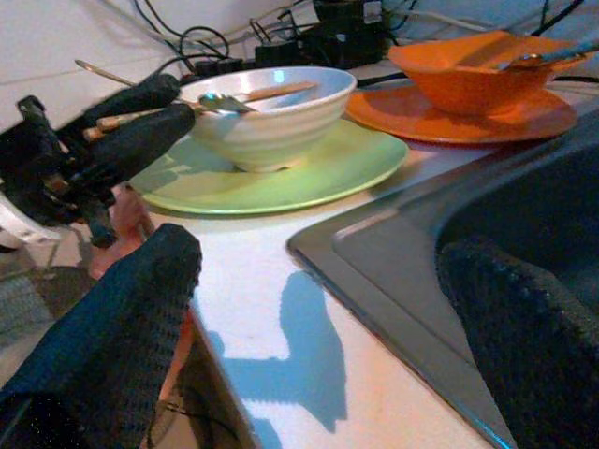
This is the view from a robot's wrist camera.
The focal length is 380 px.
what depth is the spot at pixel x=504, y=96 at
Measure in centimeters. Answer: That's 36.0 cm.
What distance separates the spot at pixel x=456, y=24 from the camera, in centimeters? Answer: The camera is 57.7 cm from the spot at pixel x=456, y=24.
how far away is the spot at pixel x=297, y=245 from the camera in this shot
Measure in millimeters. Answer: Depth: 230 mm.
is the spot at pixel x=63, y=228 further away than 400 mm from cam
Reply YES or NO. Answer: NO
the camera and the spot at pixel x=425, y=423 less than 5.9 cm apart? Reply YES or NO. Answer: NO
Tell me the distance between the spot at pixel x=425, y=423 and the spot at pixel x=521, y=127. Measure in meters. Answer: I'd say 0.314 m.
